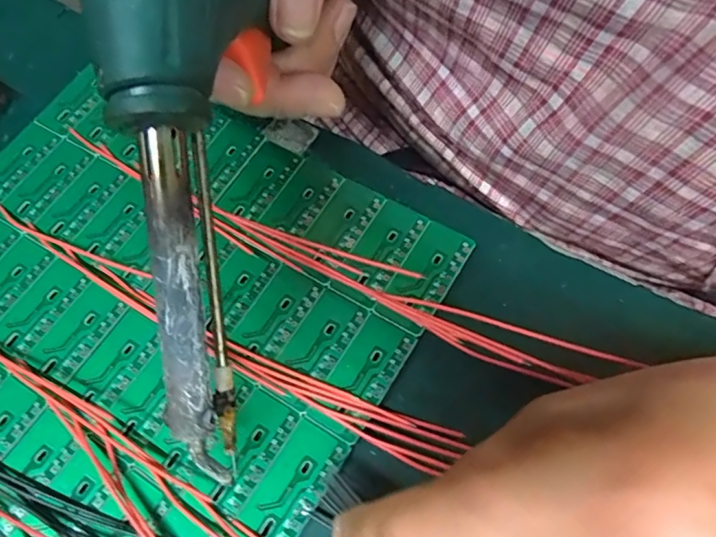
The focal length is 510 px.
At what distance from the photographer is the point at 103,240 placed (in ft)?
0.660

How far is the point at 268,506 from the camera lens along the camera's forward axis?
0.159 metres

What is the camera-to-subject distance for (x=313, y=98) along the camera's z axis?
0.638ft

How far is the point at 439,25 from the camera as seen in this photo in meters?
0.214

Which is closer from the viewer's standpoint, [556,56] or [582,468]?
[582,468]

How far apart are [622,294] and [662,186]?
1.77 inches

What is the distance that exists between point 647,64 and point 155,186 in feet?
0.487

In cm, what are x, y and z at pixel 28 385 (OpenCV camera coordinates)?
(-12.1, 4.2, 16.8)

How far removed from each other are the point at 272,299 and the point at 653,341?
0.137 metres

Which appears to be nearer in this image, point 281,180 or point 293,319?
point 293,319

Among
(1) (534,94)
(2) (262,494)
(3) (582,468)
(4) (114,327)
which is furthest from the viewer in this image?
(1) (534,94)

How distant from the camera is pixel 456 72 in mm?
227

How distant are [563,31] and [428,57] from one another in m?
0.061

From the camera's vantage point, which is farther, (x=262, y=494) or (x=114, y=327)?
(x=114, y=327)

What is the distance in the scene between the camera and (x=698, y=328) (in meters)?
0.203

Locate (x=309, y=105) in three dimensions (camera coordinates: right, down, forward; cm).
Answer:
(-1.9, -5.8, 19.5)

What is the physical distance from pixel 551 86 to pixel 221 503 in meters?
0.182

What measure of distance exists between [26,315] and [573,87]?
0.214 meters

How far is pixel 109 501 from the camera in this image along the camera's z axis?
6.02 inches

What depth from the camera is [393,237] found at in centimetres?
21.4

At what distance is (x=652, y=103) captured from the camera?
6.86 inches

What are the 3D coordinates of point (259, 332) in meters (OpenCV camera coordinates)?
(-0.038, 0.025, 0.189)

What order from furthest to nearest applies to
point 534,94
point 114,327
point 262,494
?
point 534,94 > point 114,327 > point 262,494
